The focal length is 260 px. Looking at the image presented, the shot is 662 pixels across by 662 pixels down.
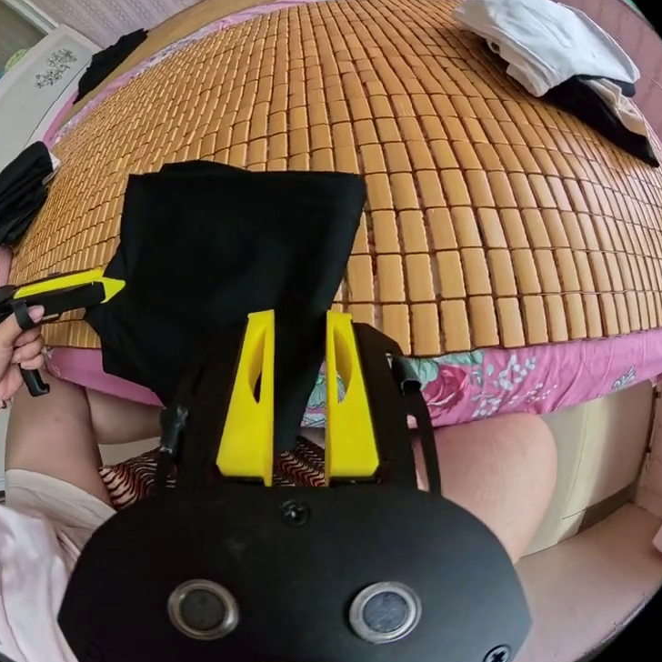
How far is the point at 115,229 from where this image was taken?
0.938 feet

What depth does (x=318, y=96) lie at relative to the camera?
0.249 metres

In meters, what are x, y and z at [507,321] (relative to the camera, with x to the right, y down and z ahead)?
(0.152, -0.006, 0.192)

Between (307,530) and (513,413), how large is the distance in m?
0.248

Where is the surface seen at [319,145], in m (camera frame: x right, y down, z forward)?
(-0.007, -0.205, 0.239)

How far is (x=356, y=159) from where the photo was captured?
0.231 metres

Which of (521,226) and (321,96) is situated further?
(321,96)

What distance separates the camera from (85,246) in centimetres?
29.7

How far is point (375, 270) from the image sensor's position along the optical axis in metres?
0.220

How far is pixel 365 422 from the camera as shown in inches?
2.85

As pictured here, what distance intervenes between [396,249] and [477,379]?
132mm

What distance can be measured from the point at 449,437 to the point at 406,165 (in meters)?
0.264

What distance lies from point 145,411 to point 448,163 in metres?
0.768

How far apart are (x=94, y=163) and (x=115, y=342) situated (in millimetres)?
526

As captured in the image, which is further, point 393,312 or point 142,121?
point 142,121

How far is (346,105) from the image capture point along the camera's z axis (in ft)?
0.788

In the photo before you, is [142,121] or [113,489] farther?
[142,121]

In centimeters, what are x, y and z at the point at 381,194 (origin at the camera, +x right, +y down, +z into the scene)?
(5.1, -12.9, 22.1)

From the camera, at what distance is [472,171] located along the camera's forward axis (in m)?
0.208

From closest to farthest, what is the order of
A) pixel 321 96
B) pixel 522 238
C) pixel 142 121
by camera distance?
pixel 522 238, pixel 321 96, pixel 142 121

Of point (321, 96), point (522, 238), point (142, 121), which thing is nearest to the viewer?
point (522, 238)

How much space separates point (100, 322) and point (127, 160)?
13.94 inches

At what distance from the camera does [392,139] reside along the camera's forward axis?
0.740 feet
